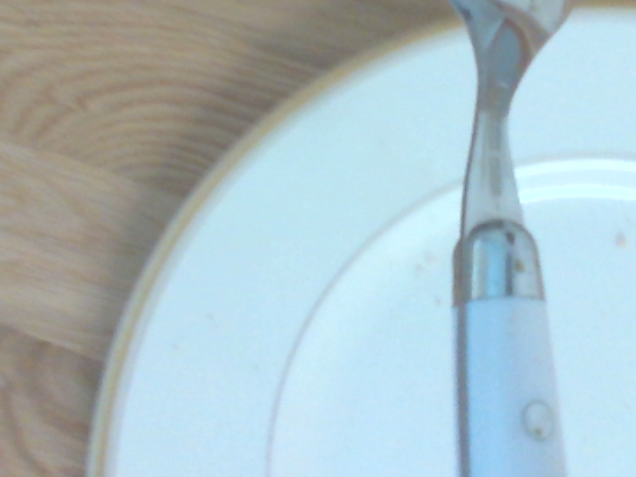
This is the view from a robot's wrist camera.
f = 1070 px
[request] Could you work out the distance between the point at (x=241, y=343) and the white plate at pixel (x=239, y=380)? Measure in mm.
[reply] Estimated: 10mm.
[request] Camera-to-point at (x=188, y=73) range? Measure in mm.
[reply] It's about 317mm away.
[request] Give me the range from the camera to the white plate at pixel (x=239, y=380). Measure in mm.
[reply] Somewhere near 283mm.
